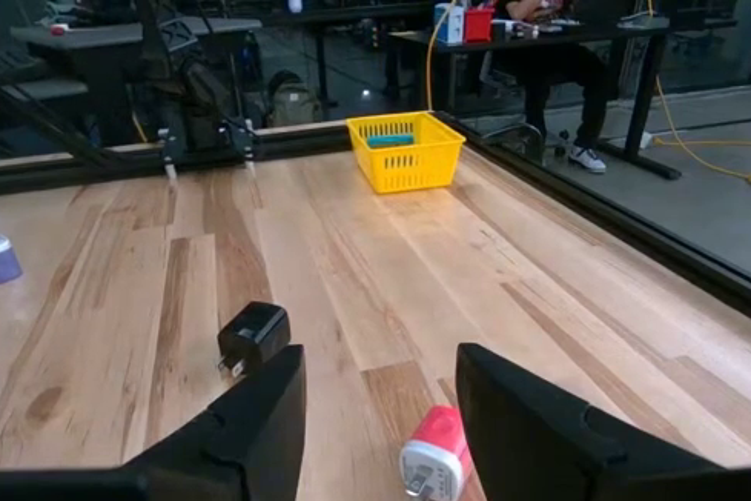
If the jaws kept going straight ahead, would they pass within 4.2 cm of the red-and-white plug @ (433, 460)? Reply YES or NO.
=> NO
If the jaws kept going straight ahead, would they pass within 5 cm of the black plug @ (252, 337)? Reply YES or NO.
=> NO
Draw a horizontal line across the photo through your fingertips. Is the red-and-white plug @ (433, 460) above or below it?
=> below
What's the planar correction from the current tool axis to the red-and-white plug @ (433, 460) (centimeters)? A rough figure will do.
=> 3 right and 10 down
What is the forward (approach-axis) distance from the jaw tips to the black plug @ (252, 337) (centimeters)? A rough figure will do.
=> 18
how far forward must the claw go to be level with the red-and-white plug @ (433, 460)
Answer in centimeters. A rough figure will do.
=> 8
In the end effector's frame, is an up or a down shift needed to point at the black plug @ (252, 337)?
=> down
